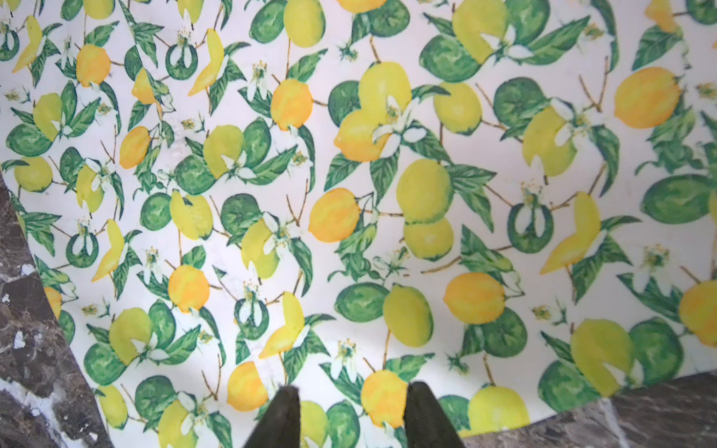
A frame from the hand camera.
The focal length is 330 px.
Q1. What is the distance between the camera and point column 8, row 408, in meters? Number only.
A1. 0.193

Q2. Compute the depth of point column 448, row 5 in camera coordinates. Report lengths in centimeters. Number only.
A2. 13.7

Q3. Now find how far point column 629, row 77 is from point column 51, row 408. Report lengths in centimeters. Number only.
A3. 32.4

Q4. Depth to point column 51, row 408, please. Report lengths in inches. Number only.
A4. 7.4

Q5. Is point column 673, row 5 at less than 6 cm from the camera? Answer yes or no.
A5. No

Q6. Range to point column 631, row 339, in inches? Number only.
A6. 5.1

